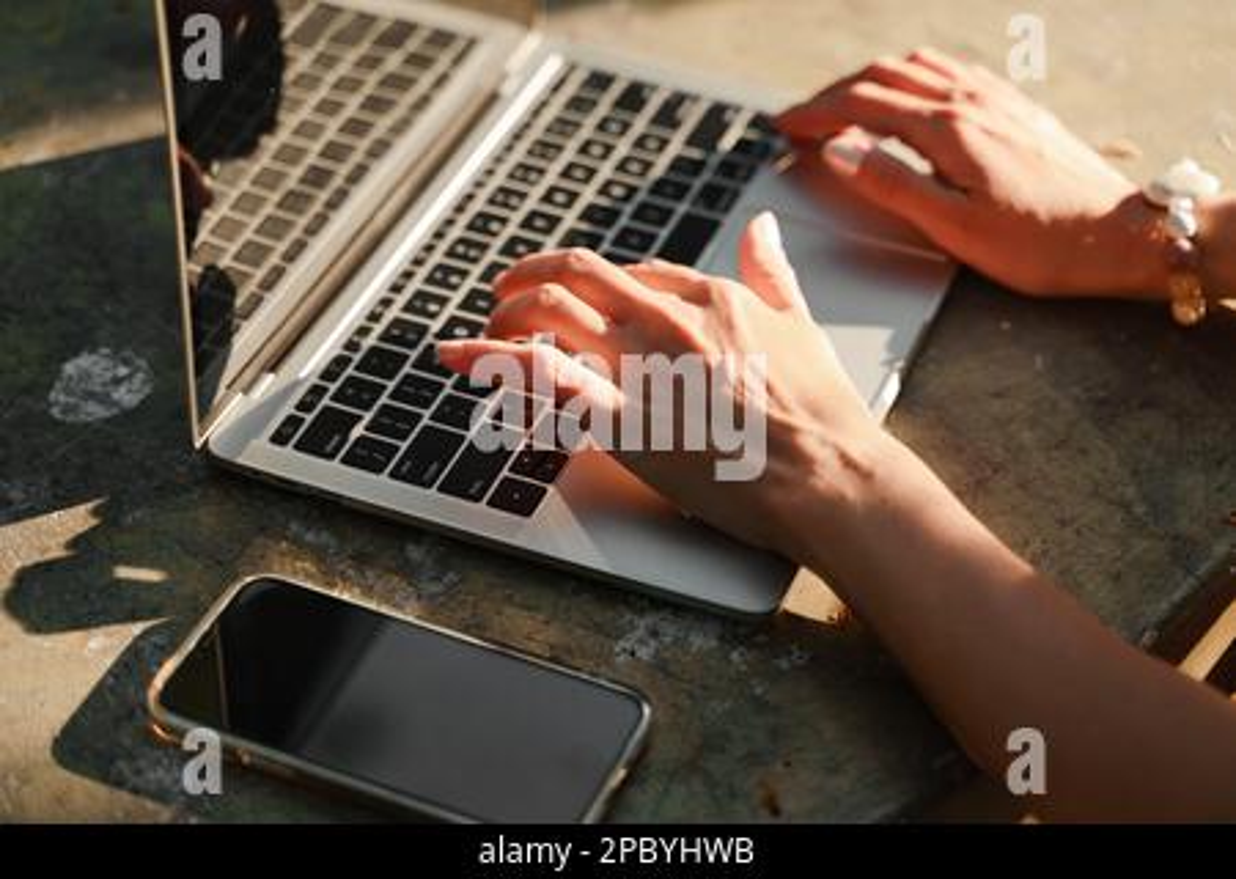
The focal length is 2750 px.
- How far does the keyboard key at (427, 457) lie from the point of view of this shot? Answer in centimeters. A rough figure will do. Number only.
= 108
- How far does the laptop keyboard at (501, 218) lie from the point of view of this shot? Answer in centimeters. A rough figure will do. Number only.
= 119
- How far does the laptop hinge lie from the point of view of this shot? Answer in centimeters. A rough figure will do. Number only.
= 117
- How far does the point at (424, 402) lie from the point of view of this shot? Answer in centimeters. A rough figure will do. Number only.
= 110
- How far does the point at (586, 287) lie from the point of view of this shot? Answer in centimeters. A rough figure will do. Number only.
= 110
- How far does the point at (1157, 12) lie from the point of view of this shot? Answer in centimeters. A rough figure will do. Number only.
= 133
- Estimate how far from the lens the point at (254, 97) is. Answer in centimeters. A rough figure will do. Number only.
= 110
